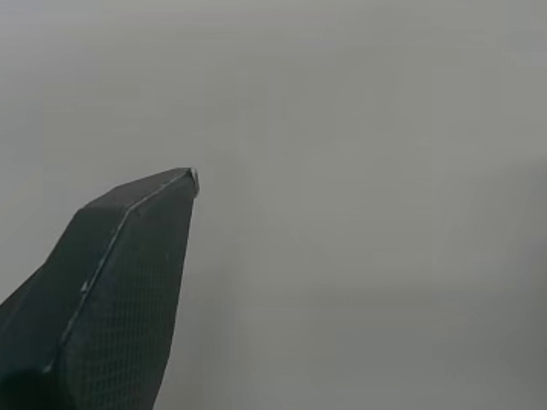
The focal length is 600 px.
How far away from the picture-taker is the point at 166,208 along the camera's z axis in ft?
0.293

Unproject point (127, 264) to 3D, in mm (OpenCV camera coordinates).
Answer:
(-17, 7, 73)

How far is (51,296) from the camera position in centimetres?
6.5

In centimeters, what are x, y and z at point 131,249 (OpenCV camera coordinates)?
(-1.7, 0.5, 7.5)

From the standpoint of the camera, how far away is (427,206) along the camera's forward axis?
106mm

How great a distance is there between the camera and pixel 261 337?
9.9cm

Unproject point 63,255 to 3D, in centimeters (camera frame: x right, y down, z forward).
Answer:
(-2.3, 0.5, 7.0)

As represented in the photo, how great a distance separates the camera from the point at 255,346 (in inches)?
3.87

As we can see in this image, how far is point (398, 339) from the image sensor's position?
0.322 feet

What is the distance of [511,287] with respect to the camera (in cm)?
9.6

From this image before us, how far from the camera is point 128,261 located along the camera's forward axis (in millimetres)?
74

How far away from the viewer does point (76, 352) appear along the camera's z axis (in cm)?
6.3
